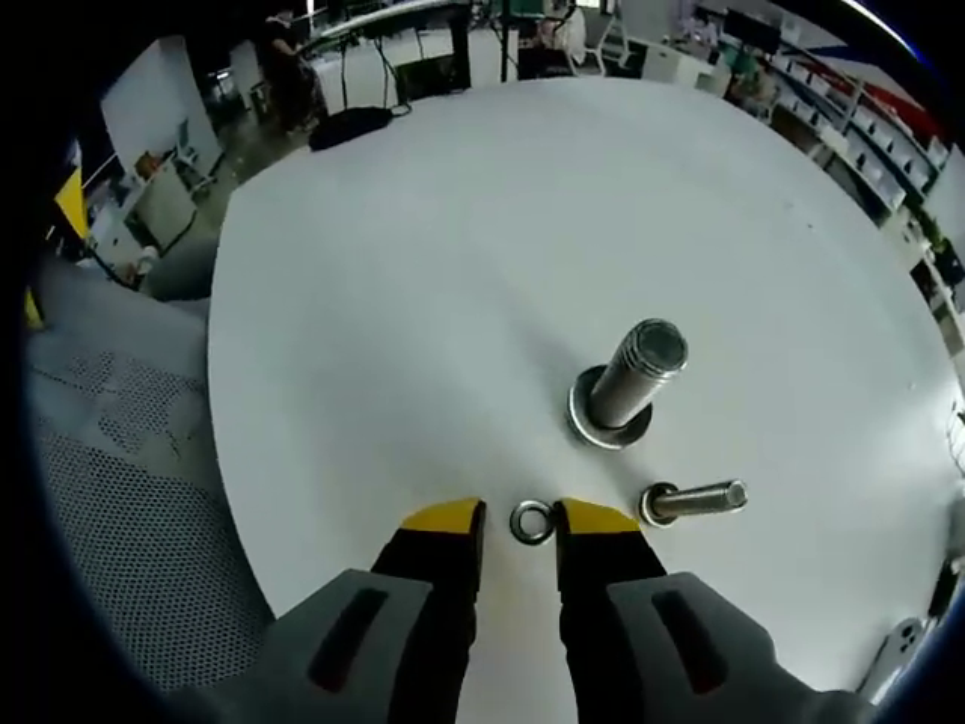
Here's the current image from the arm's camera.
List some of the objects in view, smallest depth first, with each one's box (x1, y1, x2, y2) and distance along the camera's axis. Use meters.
- large metal bolt: [639, 480, 748, 528]; 0.108 m
- large metal bolt: [567, 318, 689, 449]; 0.108 m
- small metal ring: [638, 483, 679, 528]; 0.116 m
- small metal ring: [510, 499, 555, 546]; 0.124 m
- metal washer: [567, 365, 653, 451]; 0.126 m

